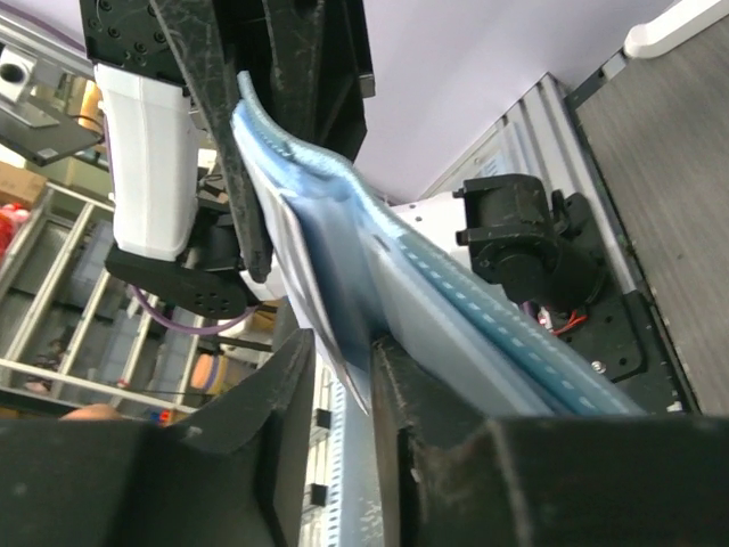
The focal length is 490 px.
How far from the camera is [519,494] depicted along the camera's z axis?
1.22 inches

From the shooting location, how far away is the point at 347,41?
6.95 inches

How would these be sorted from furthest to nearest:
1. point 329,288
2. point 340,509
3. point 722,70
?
point 340,509 > point 722,70 > point 329,288

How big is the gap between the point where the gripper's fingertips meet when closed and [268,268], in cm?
3.3

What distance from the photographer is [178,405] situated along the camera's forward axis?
343.2 cm

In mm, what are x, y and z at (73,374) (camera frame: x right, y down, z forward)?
(-2027, 702, 3339)

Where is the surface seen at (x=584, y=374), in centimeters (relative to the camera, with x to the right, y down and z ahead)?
(4.0, 1.8, 9.0)

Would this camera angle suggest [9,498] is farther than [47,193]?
No

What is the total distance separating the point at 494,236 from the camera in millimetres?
372

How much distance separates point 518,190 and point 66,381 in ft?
11.703

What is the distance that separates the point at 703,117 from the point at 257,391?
1.561ft

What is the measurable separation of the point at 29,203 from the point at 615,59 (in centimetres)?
408.4

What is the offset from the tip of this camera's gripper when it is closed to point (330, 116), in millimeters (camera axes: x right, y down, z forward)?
(-4, -75, 23)

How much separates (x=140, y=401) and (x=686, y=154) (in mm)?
3601

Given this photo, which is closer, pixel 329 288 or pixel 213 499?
pixel 213 499

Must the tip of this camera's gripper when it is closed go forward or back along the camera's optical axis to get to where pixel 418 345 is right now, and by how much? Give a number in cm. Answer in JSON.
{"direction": "back", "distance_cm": 3.8}

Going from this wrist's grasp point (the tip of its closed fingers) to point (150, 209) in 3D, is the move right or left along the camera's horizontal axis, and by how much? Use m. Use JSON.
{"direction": "left", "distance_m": 0.153}

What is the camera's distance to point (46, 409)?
327.4 centimetres

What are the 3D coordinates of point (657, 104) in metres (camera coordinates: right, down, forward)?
(0.275, -0.159, 0.469)

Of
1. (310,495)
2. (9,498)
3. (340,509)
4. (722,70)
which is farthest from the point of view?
(310,495)

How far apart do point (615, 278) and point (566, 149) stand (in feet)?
0.603

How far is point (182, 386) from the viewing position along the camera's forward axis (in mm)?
3521

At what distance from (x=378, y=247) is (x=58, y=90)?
2.280 ft

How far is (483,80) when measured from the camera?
0.643 meters

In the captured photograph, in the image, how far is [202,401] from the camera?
348.0 centimetres

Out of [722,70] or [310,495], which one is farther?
[310,495]

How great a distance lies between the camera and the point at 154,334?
3700mm
